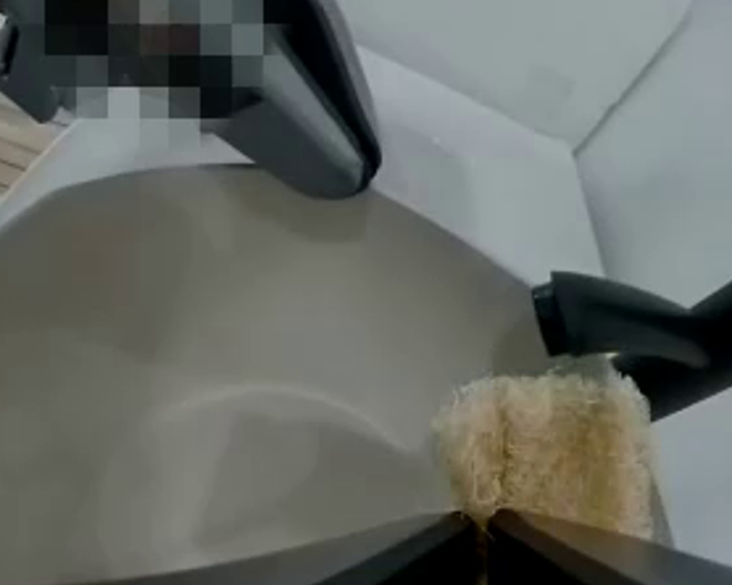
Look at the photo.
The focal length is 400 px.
How much distance separates the camera from the yellow sponge at 546,444 (millimeters)? Just the number. -> 97
Tell me how far it is between the point at 701,283 and the yellow sponge at 546,444. (Unit: millimeters) Just the number. -> 227
what's the gap in depth from the point at 314,562 to the point at 527,367
(Unit: millimeters) Just the number. -> 83
Depth of the point at 551,122 from the viewer (millimeters)? Just the number. -> 437
Please estimate how far the point at 251,72 lies from the point at 725,48. (Unit: millimeters) Just the number. -> 406
How far back from the lens is the point at 312,581 (millimeters)? Just the number. -> 72
